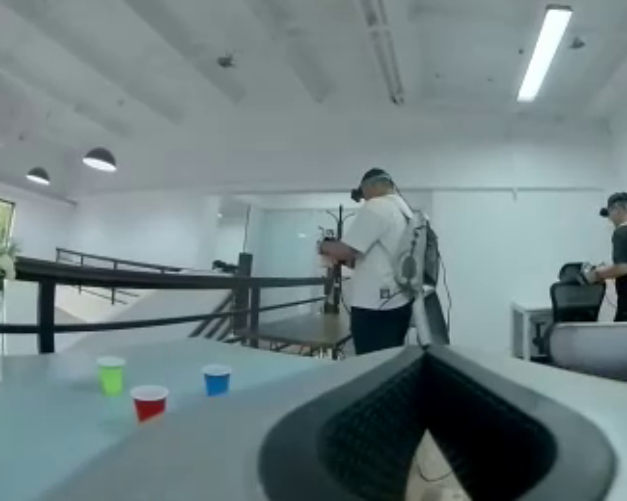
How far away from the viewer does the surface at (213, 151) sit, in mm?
About 5063 mm from the camera.
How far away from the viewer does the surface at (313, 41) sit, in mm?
About 3051 mm from the camera.
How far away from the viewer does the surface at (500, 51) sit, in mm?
About 2222 mm from the camera.
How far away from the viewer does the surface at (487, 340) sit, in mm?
About 3004 mm from the camera.
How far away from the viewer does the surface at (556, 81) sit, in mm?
About 2179 mm from the camera.
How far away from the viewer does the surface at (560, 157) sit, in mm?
About 2650 mm from the camera.
